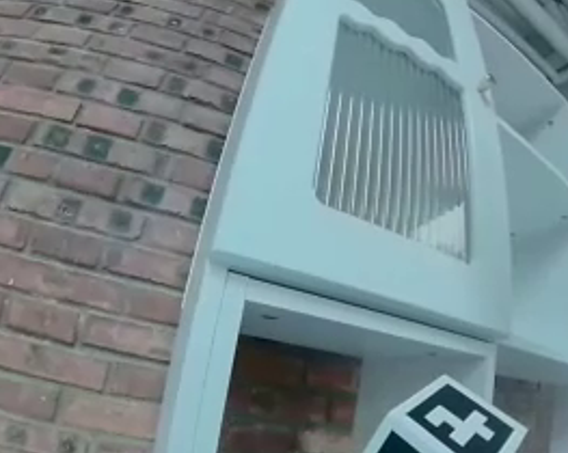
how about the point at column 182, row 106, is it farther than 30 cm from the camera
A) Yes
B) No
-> A)
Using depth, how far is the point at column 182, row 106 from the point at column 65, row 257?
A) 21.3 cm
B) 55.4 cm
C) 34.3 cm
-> C)
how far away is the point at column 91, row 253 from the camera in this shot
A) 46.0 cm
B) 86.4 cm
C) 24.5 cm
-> A)
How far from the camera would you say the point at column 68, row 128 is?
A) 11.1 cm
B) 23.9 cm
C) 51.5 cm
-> C)
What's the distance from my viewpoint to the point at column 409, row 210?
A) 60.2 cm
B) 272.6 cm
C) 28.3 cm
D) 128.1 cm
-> C)
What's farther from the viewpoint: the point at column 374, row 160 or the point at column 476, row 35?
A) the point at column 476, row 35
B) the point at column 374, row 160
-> A)
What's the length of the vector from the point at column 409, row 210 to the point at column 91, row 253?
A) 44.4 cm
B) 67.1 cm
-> A)
